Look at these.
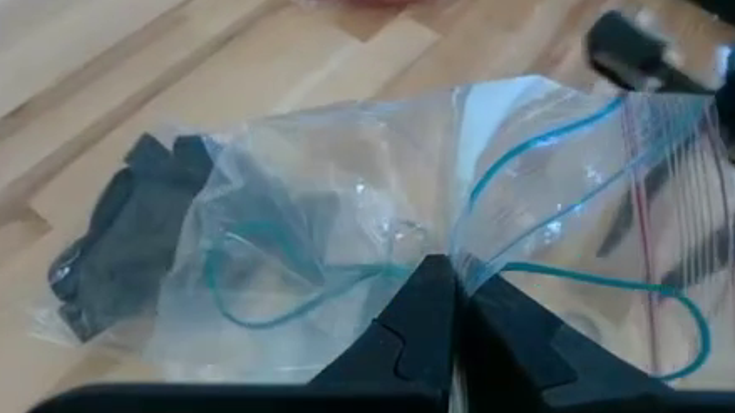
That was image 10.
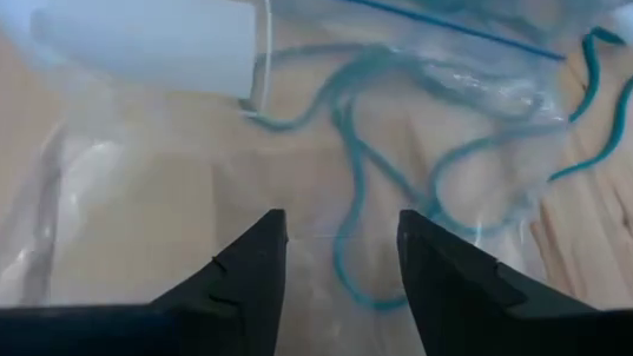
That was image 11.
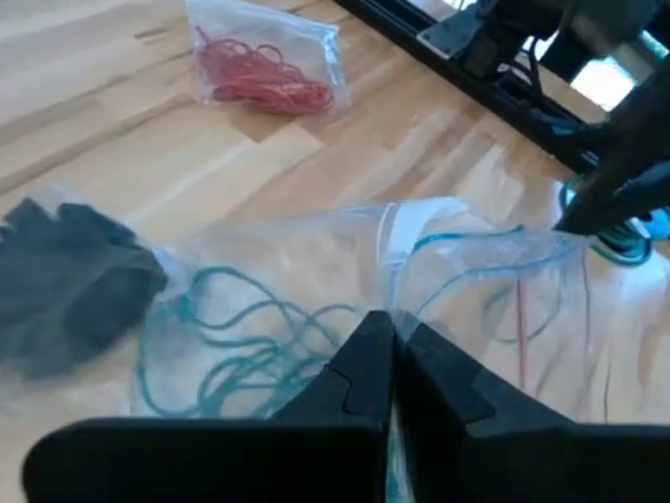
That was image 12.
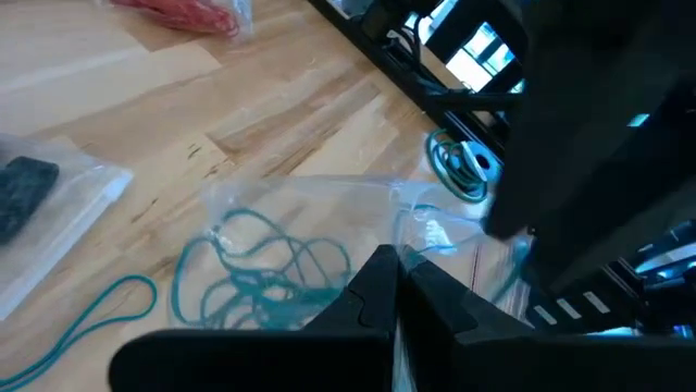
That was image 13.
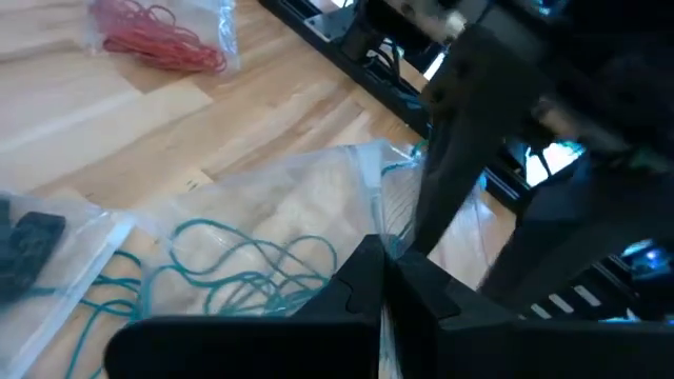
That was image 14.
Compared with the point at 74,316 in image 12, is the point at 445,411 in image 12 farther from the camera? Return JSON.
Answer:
{"value": false}
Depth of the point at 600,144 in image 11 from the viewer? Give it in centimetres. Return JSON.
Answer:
{"value_cm": 14.1}
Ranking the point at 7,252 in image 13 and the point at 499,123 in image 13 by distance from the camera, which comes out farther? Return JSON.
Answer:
{"value": "point at 499,123 in image 13"}
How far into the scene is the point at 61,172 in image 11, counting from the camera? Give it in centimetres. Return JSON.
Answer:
{"value_cm": 11.3}
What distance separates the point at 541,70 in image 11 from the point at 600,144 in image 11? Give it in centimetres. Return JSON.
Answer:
{"value_cm": 3.5}
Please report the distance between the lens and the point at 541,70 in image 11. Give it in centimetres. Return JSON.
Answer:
{"value_cm": 14.9}
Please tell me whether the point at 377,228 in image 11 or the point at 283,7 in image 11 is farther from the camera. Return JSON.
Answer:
{"value": "point at 283,7 in image 11"}
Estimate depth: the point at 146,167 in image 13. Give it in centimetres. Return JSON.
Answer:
{"value_cm": 26.4}
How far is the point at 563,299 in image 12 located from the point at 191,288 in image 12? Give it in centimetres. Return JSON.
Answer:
{"value_cm": 32.5}
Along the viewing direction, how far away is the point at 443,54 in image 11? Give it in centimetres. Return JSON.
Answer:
{"value_cm": 14.5}
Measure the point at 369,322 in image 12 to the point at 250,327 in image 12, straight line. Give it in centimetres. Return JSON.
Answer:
{"value_cm": 22.7}
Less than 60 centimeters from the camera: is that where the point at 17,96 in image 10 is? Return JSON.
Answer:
{"value": true}
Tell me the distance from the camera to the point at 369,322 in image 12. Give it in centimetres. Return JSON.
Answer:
{"value_cm": 9.7}
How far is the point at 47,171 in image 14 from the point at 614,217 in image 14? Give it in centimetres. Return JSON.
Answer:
{"value_cm": 33.7}
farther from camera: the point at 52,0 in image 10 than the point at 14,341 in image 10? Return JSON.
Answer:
{"value": true}
